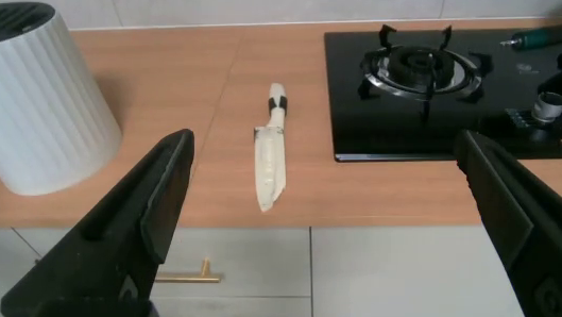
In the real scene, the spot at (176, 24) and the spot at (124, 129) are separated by 42.4 cm, point to point.
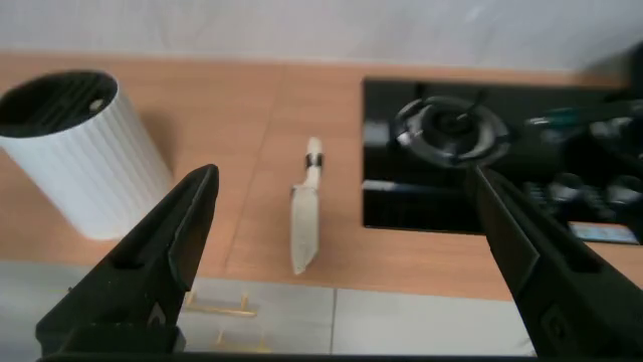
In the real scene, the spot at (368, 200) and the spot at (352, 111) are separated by 23.8 cm, point to point.
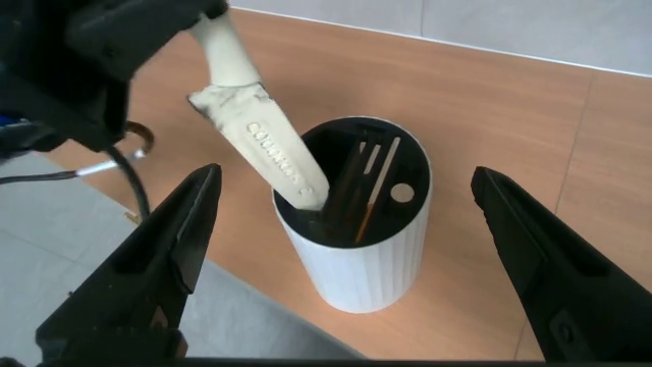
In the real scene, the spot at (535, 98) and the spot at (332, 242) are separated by 52.1 cm, point to point.
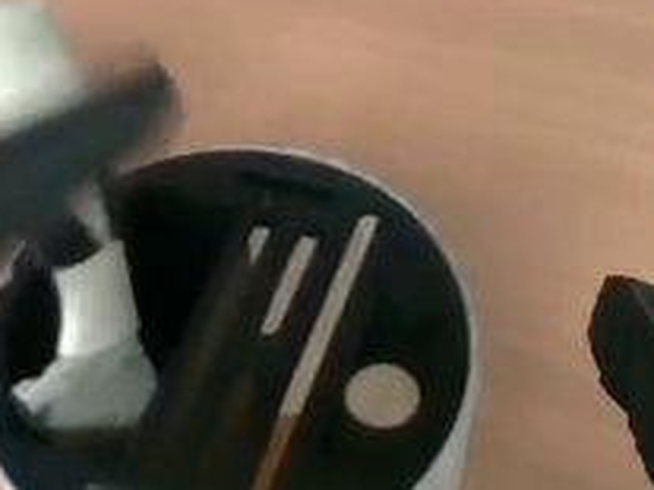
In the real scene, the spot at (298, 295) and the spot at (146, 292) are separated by 5.6 cm, point to point.
